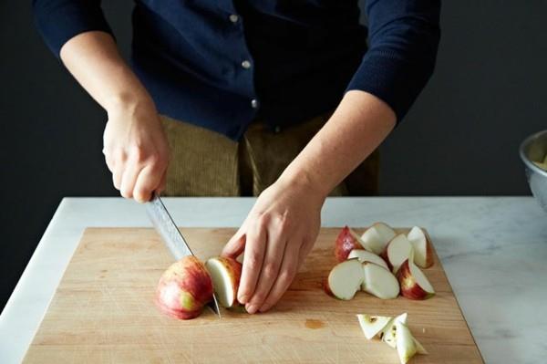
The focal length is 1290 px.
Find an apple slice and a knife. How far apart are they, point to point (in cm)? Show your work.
Apple slice: pixel (225, 279), depth ≈ 160.2 cm
Knife: pixel (172, 236), depth ≈ 168.7 cm
Offset in the image plane ≈ 8.7 cm
Depth offset = 168.7 - 160.2 = 8.5 cm
Distance = sqrt(offset in the image plane^2 + depth offset^2) = sqrt(8.7^2 + 8.5^2) = 12.2 cm
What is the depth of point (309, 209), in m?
1.607
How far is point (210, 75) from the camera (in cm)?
196.1
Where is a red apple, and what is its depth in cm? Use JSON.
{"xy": [184, 288], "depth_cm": 157.2}
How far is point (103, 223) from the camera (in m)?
1.823
